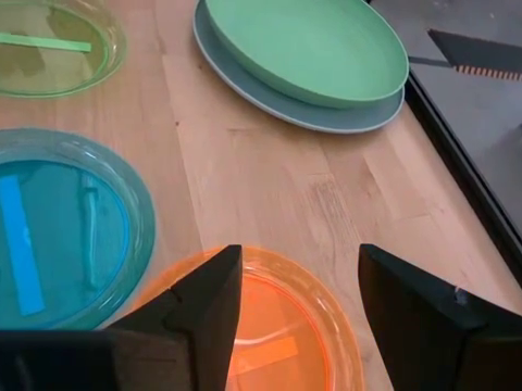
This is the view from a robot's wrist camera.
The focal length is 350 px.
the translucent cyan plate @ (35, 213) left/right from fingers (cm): left: 16
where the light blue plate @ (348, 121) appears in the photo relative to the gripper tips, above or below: above
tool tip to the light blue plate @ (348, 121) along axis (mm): 272
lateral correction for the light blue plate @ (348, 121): right
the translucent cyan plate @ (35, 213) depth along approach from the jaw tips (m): 0.12
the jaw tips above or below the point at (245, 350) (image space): above
